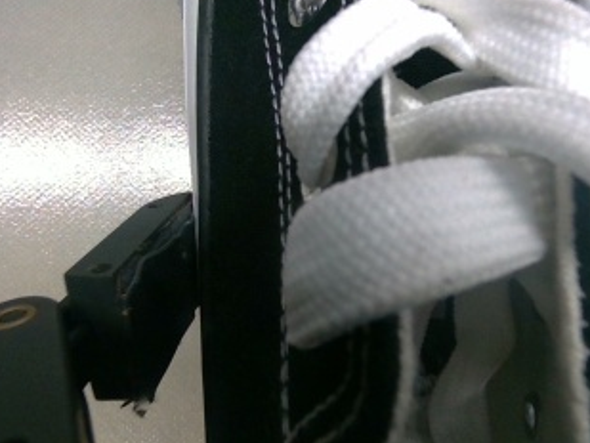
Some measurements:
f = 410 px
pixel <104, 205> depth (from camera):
30.7cm
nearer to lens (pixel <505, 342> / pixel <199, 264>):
pixel <505, 342>
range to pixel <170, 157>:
31.4cm
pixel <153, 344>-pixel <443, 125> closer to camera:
pixel <443, 125>
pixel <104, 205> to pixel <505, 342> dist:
29.9cm
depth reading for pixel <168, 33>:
31.3cm
